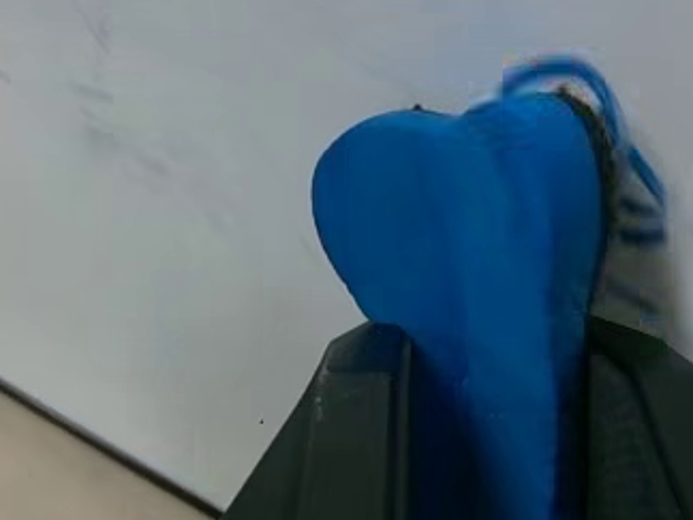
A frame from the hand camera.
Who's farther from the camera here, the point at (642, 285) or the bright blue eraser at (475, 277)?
point at (642, 285)
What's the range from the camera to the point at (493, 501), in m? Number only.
0.085
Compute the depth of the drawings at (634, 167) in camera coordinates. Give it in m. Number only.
0.100
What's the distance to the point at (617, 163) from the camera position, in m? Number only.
0.100
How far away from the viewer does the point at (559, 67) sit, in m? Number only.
0.101
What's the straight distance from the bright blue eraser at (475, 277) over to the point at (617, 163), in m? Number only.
0.029
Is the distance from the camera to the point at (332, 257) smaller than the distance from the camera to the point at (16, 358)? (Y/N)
Y
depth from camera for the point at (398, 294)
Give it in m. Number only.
0.089
